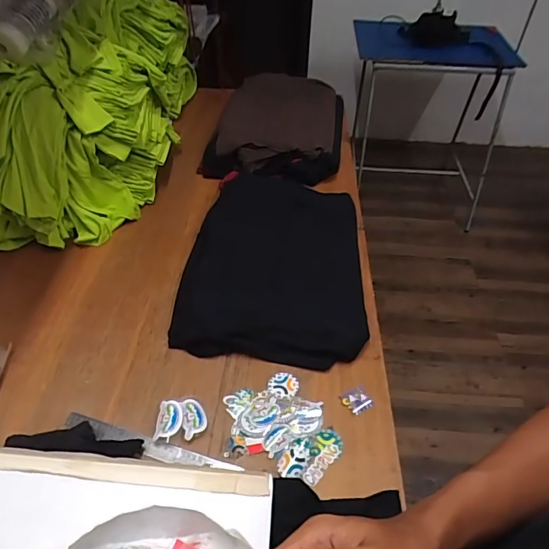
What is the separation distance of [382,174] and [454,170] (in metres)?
0.51

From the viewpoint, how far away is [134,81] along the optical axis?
41.27 inches

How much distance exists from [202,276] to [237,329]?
0.17 m

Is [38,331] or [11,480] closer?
[11,480]

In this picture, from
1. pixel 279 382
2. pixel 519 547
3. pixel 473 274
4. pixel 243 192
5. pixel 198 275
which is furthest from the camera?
pixel 473 274

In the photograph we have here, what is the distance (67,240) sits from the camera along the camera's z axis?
3.325 ft

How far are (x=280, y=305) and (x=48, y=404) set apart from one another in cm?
45.0

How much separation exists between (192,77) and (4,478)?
1.39 m

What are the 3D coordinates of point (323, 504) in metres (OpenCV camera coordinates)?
(0.071, 0.336, 0.646)

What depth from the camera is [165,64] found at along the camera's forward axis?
4.277 ft

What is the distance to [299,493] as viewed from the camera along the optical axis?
62.2 cm

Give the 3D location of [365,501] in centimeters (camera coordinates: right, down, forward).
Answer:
(13.8, 34.3, 66.9)

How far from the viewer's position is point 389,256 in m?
2.27

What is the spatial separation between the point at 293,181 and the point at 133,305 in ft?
1.81

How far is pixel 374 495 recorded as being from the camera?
67.1cm

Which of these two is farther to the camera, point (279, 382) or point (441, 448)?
point (441, 448)

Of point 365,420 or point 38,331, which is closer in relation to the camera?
point 365,420

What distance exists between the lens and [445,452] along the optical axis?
1.55 meters

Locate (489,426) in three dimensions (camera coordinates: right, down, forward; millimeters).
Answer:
(785, 554, 1622)

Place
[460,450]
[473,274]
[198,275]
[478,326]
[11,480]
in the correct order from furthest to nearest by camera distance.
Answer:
[473,274]
[478,326]
[460,450]
[198,275]
[11,480]

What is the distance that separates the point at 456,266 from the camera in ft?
7.38

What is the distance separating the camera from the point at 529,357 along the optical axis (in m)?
1.87

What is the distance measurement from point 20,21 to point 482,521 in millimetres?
1162
